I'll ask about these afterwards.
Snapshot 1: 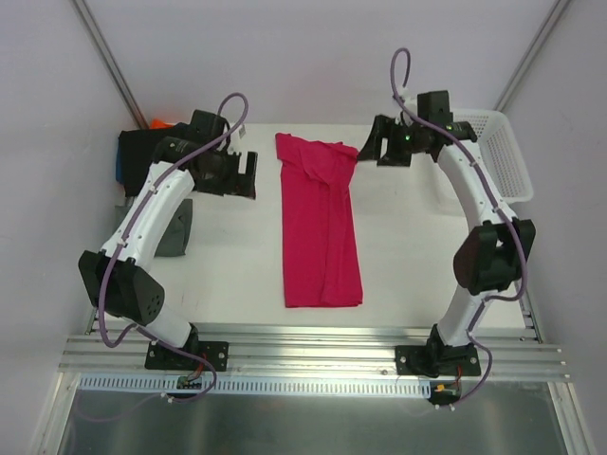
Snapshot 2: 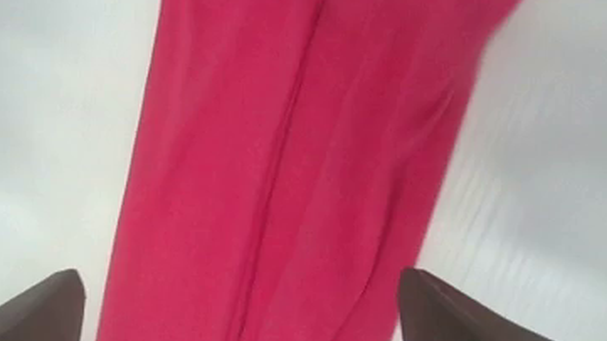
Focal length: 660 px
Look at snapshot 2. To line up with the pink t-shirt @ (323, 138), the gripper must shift right.
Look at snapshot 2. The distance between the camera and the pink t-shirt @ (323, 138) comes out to 36cm.
